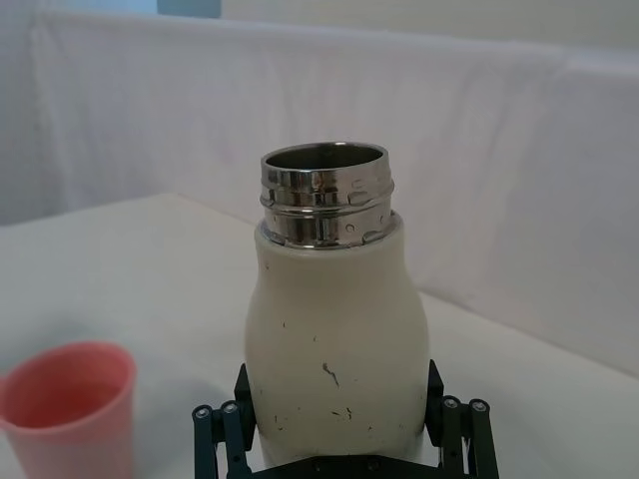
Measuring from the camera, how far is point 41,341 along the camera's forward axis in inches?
14.31

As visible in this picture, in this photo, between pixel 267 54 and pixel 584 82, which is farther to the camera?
pixel 267 54

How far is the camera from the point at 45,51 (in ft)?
2.699

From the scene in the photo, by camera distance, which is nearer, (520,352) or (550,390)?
(550,390)

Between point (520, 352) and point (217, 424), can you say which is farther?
point (520, 352)

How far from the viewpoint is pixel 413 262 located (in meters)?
0.507

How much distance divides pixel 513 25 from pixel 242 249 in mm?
446

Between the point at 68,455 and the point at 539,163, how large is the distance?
44.4cm

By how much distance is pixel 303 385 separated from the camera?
0.412 ft

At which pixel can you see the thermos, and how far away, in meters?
(334,333), 0.120 meters

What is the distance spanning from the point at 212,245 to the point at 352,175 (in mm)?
509

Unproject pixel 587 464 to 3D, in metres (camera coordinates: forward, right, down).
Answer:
(0.301, 0.204, 0.169)

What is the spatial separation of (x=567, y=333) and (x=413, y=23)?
1.352 ft

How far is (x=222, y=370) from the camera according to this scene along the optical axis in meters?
0.354

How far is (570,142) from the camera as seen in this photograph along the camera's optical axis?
14.80 inches

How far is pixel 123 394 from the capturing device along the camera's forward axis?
212 millimetres

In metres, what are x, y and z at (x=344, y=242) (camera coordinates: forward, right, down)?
(0.114, 0.006, -0.001)

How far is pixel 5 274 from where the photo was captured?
0.461 metres
